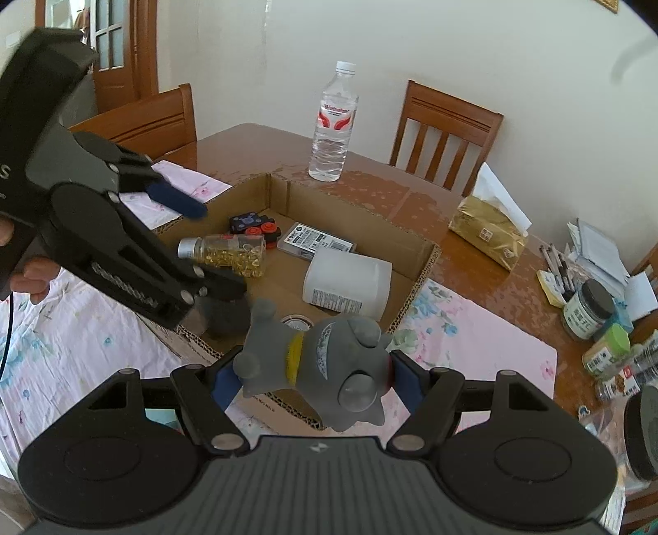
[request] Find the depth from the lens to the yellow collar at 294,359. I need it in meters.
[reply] 0.121 meters
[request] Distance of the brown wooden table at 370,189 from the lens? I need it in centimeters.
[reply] 53.8 centimeters
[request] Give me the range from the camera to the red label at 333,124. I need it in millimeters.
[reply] 454 millimeters
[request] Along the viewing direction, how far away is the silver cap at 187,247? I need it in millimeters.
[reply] 295 millimeters
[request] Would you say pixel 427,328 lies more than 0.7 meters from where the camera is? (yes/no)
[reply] no
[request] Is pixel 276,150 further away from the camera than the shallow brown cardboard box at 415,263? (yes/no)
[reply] yes
